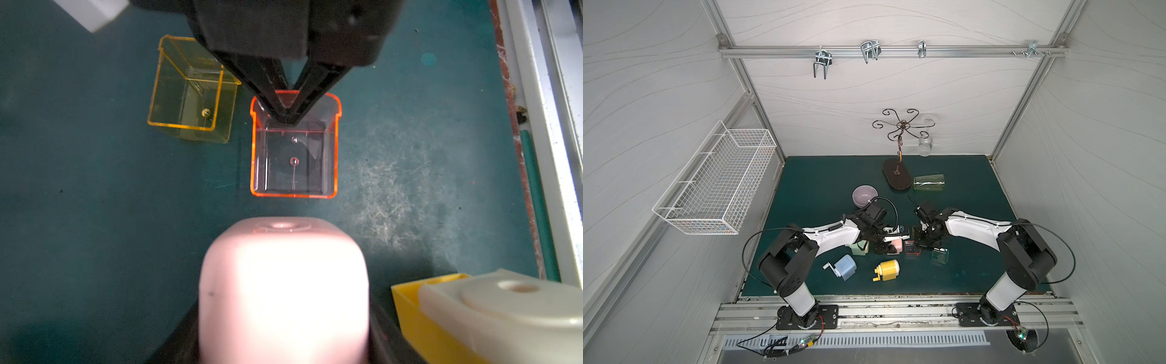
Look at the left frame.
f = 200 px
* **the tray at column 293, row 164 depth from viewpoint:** 14.7 cm.
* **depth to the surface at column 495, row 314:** 6.9 cm.
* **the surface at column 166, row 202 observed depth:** 14.8 cm.
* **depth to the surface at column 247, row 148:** 15.3 cm.
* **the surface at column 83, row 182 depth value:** 15.3 cm.
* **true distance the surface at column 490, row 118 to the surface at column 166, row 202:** 24.5 cm.
